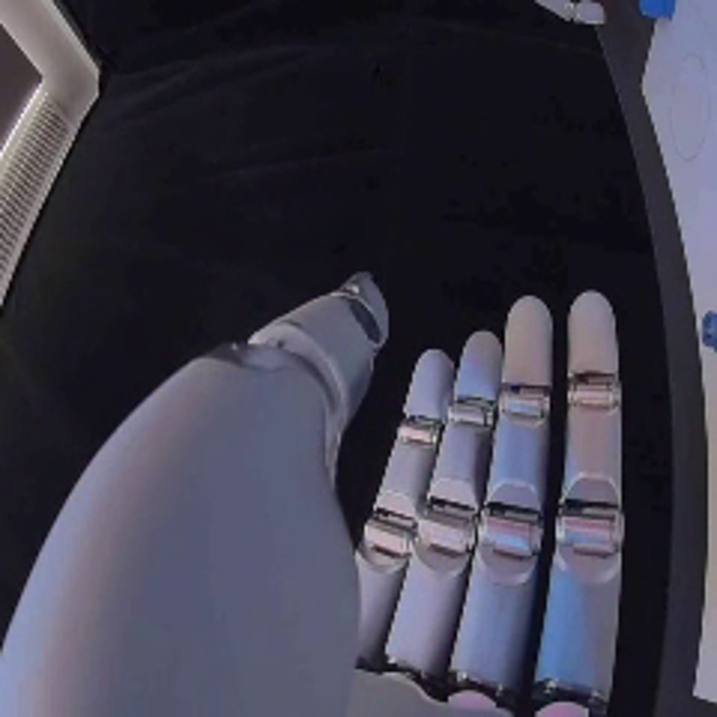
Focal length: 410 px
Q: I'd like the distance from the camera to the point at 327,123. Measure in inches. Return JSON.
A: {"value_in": 34.1}
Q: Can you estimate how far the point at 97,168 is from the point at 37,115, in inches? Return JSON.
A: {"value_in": 17.0}
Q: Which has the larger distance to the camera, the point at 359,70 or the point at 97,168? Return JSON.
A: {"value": "point at 97,168"}
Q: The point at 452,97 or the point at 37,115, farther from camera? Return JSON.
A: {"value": "point at 37,115"}
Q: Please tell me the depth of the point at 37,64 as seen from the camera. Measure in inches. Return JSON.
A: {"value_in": 44.1}
